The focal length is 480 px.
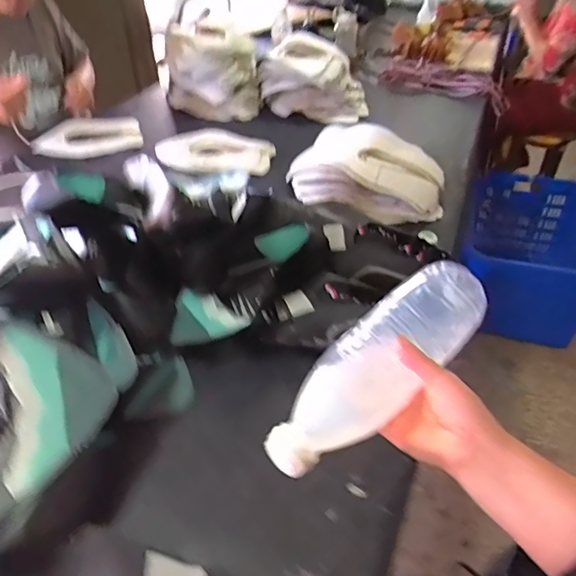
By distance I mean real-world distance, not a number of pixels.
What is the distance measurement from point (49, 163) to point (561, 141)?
1.765 meters

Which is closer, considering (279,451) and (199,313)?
(279,451)

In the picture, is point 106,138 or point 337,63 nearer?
point 106,138

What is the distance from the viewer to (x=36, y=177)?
59.2cm

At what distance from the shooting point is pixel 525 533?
324 millimetres

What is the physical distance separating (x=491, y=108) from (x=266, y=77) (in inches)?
30.84

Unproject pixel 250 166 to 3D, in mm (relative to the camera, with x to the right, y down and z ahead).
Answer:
(-90, -293, 1156)

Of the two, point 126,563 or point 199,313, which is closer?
point 126,563

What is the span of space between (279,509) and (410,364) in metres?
0.231

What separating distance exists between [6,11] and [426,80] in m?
1.253

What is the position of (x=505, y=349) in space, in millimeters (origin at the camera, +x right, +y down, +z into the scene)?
(714, 203, 1575)

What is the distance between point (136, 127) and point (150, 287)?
0.805m

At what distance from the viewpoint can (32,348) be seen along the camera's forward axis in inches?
17.88

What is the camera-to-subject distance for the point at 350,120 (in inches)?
54.88

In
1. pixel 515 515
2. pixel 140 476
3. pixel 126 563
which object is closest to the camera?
pixel 515 515

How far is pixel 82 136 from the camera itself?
1214mm

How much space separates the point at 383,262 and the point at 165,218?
32.6cm

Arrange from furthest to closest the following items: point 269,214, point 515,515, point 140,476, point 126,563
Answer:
point 269,214
point 140,476
point 126,563
point 515,515

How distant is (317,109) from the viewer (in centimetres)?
139.9

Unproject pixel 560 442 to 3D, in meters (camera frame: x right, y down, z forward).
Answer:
(0.786, 0.446, 1.382)

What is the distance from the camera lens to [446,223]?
91.3 centimetres

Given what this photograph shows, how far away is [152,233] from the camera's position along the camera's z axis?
601mm

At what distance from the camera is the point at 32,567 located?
0.425m
